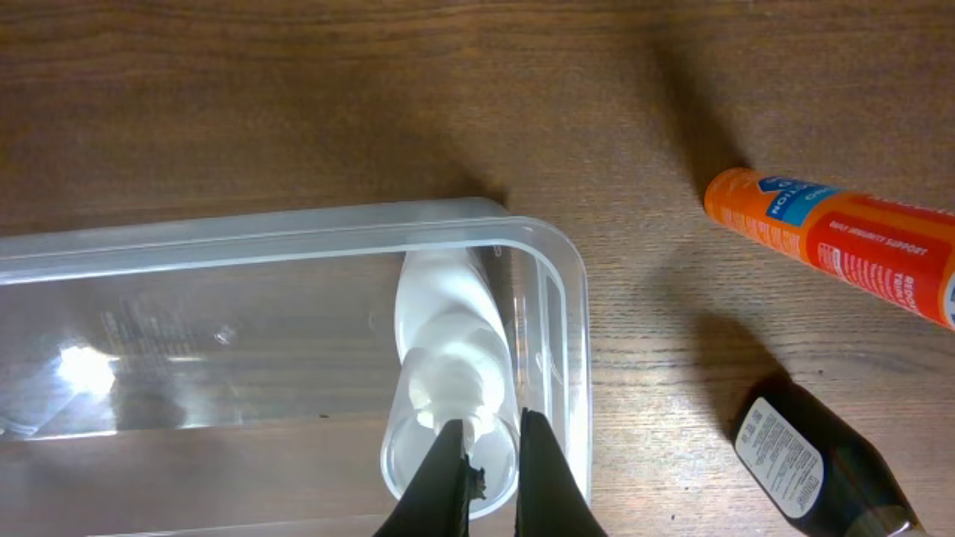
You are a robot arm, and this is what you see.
### Sweeping a ruler's edge bottom-to-top across the picture, which object does it meet first, the orange tube or the dark glossy bottle at pixel (816, 467)?
The dark glossy bottle

### If this photo were placed immediately to the right of another photo, would the orange tube be closer to the join than to this photo's outer edge?
No

### Rotating the image by a half turn, which half holds the orange tube, right or left?
Left

### If you swept your eyes up from the bottom edge of the picture, which of the dark glossy bottle at pixel (816, 467) or the orange tube would you come to first?
The dark glossy bottle

### If a sensor reports each object's distance from the lens in meters, which reading would be lower, the orange tube or the dark glossy bottle at pixel (816, 467)?
The orange tube

### If a depth image from this camera shows near things brighter, would the dark glossy bottle at pixel (816, 467) appear brighter than the orange tube?
No

